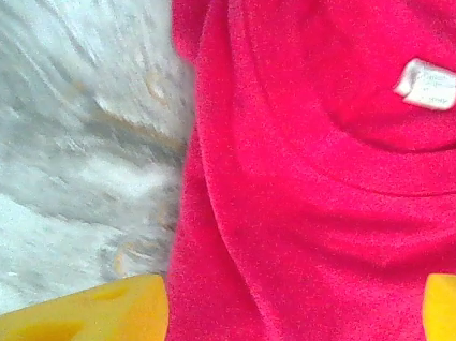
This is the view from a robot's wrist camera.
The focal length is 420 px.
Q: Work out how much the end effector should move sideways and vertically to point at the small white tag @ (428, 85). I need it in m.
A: 0.062 to the right / 0.011 up
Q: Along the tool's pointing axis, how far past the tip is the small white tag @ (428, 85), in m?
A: 0.118
